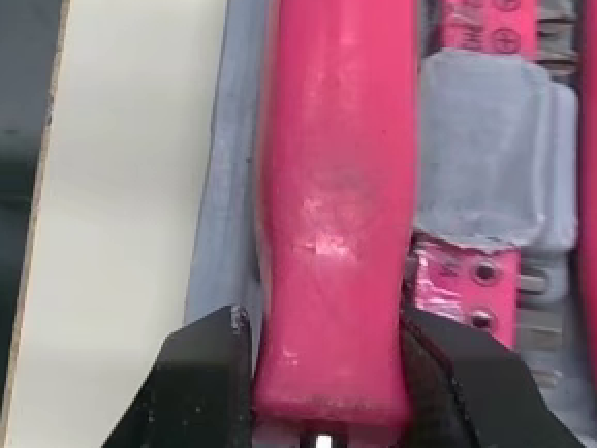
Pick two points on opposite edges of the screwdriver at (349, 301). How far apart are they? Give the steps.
Physical size ≈ 1.5 cm
Edges: (265, 300), (399, 302)
Apparent size = √((399 − 265)² + (302 − 300)²) = 134 px
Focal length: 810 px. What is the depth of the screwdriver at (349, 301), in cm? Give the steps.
Depth = focal length × physical size ÷ apparent size = 810 × 1.5 ÷ 134 = 9.1 cm
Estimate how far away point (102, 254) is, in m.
0.139
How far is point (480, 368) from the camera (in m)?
0.078
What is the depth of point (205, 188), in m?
0.126
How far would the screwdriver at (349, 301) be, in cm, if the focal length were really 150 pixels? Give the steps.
Depth = focal length × physical size ÷ apparent size = 150 × 1.5 ÷ 134 = 1.7 cm
